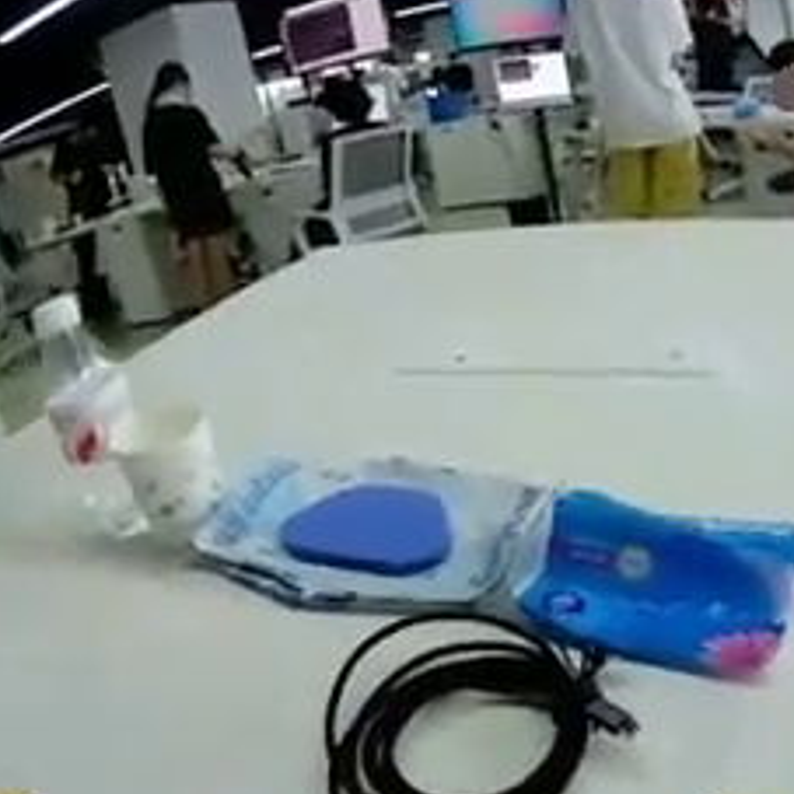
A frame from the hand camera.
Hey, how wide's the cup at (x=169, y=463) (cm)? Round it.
6
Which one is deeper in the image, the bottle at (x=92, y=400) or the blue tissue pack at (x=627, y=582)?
bottle
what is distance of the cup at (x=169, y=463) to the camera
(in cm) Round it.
45
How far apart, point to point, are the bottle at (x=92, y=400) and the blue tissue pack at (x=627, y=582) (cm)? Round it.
36
